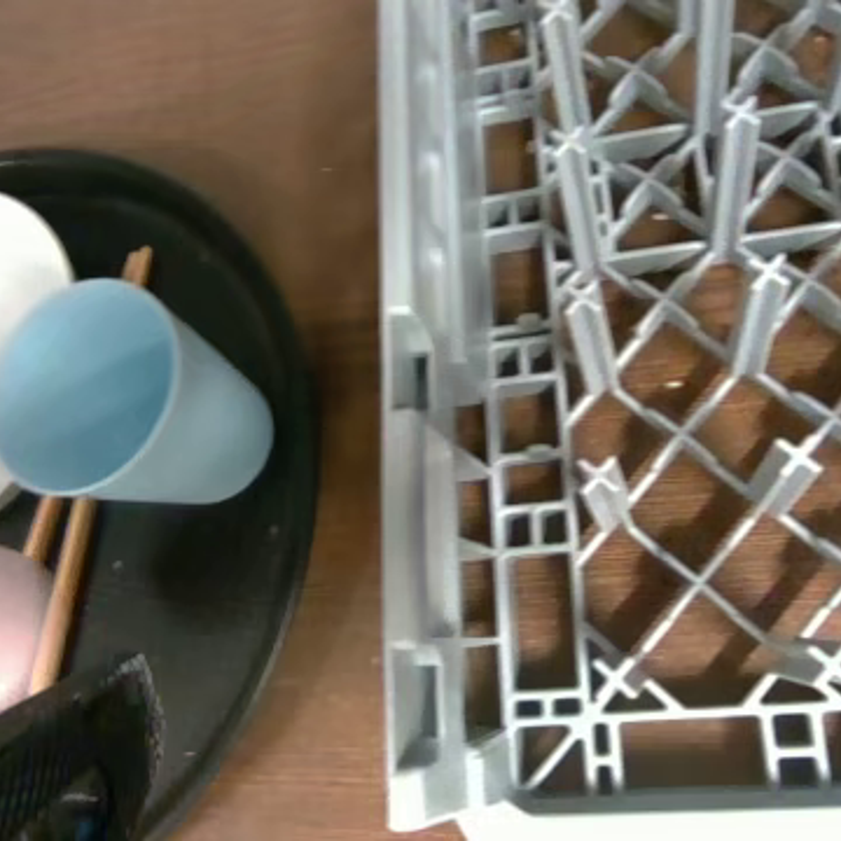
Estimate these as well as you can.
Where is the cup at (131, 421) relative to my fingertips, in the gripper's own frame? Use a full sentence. The fingertips will meet the cup at (131, 421) after a gripper-frame move of 158 mm left, 59 mm down and 210 mm forward.
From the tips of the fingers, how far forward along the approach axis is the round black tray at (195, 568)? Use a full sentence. The gripper's remaining advance to be level with the round black tray at (195, 568) is 197 mm.
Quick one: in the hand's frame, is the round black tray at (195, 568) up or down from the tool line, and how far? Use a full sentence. The up/down move of the end effector in its own frame that lines it up with the round black tray at (195, 568) is 123 mm down.
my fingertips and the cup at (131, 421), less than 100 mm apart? no
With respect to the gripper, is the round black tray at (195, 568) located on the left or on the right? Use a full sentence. To grasp the round black tray at (195, 568), the jaws have to slide left.
